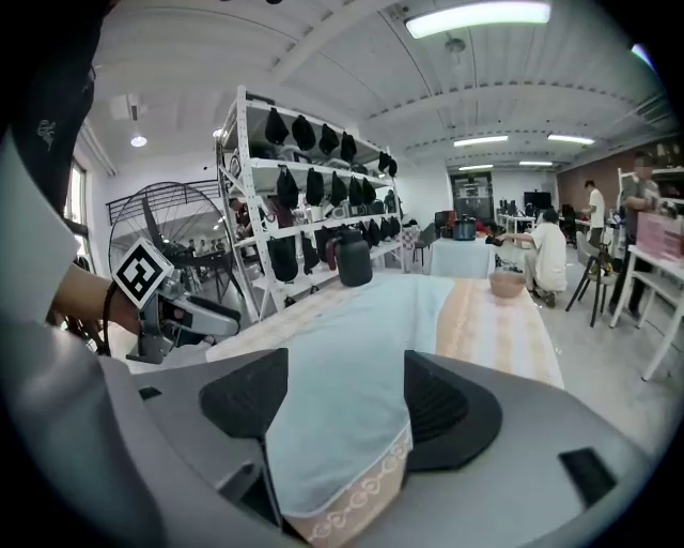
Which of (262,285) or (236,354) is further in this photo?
(262,285)

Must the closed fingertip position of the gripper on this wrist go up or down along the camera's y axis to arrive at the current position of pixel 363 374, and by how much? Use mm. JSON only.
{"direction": "down", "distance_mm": 119}

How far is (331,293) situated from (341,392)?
1.313 ft

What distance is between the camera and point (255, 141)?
85.2 centimetres

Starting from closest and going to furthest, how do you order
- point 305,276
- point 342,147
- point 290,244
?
point 290,244
point 305,276
point 342,147

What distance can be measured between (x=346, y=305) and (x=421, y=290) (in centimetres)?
24.9

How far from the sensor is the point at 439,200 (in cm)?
463.3

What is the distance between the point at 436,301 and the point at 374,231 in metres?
1.245

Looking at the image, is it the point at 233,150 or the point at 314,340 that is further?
the point at 233,150

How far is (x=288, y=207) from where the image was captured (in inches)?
36.33

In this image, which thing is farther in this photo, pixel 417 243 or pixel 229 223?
pixel 417 243

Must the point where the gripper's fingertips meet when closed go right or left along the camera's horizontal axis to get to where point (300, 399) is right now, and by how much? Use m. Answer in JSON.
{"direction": "left", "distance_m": 0.062}

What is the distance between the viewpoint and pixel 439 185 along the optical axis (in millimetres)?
4479

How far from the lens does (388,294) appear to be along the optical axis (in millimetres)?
498

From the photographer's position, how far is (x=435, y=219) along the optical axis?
4590mm

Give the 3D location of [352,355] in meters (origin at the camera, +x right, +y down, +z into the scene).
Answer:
(0.013, 0.162, 0.287)

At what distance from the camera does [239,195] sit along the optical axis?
1130mm

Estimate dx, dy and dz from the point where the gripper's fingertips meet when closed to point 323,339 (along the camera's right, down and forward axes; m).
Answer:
(-0.043, 0.103, 0.241)

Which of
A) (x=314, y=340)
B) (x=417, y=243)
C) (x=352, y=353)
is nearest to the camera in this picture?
(x=352, y=353)

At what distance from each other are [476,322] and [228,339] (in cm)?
65.4

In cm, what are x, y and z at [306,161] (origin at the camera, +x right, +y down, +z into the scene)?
(-32.4, -91.1, 115.6)

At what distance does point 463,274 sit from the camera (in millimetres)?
1461

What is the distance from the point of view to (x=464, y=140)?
2.421 metres

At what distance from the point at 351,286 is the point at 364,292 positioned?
0.083m

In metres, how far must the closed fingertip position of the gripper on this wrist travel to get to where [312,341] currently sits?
0.272

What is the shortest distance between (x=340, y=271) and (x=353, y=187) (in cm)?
101.4

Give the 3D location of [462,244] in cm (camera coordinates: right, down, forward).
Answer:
(119.8, -27.4, 142.3)
